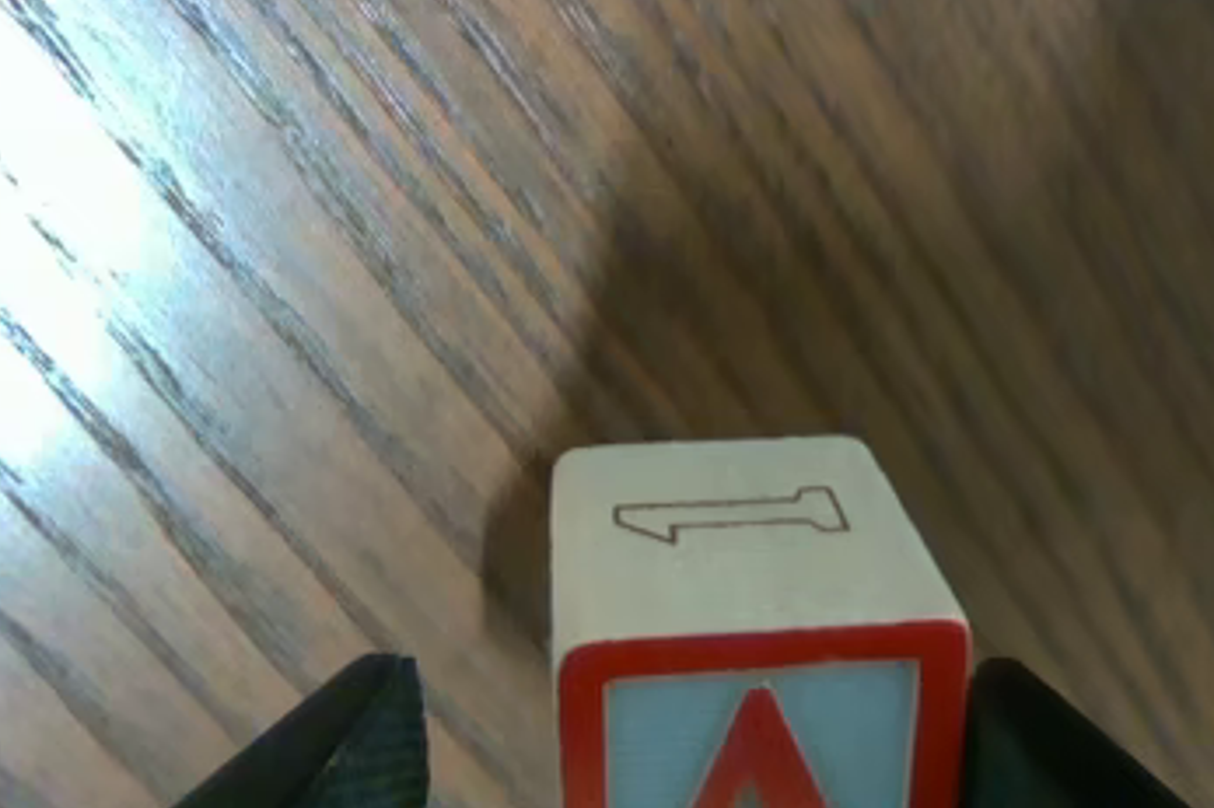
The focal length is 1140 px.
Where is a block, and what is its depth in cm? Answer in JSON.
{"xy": [760, 627], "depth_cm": 8.1}
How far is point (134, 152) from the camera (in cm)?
9.4
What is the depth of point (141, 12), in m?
0.091
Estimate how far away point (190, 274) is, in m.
0.098
